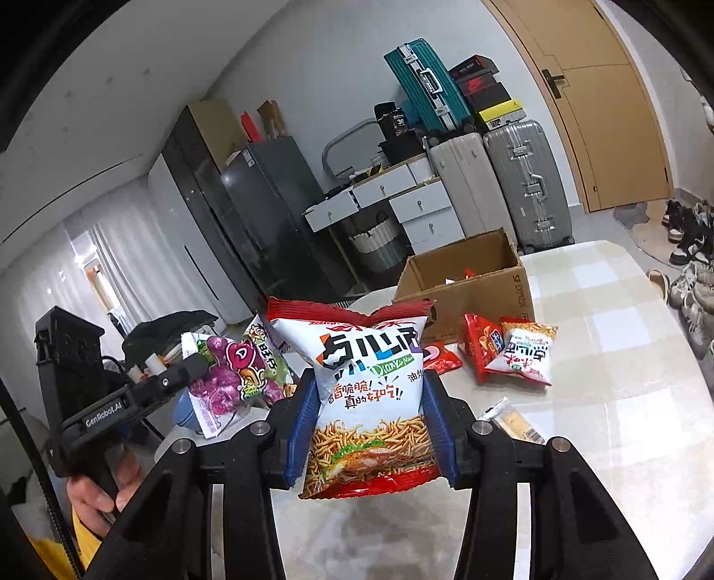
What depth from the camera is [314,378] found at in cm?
11.1

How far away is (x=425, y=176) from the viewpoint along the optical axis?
152.2 centimetres

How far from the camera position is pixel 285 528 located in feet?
0.856

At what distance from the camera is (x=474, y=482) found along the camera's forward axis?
0.205 ft

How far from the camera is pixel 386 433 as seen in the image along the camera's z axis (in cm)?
10.1

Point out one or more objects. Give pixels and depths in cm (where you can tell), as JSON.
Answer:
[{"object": "checked tablecloth", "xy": [616, 357]}, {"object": "flat packet", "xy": [513, 422], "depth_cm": 26.3}]

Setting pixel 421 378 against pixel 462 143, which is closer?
pixel 421 378

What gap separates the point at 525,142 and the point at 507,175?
0.241 m

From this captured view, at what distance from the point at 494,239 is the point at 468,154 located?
3.808 ft

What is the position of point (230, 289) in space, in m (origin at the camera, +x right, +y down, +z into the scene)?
(-1.726, -0.224, 3.099)

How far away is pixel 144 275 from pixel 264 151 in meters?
2.361

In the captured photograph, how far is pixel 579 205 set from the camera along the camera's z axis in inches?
61.24

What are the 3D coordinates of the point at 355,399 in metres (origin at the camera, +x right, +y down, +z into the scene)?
(-0.006, 0.037, 0.105)

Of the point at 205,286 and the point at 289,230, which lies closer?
the point at 289,230

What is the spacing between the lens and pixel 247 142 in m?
2.129

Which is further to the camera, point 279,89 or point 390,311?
point 279,89

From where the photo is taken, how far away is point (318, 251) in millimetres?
2195

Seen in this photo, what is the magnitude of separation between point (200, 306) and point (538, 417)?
3.938 meters
